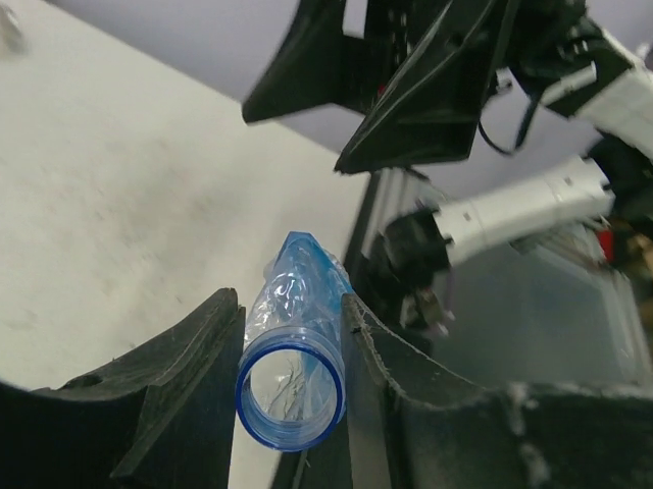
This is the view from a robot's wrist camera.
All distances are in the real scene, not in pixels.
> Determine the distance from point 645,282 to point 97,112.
Around 262.8 centimeters
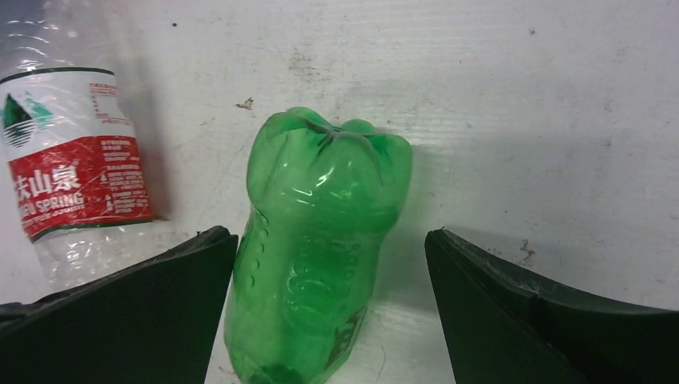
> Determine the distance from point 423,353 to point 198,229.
Around 14.3 centimeters
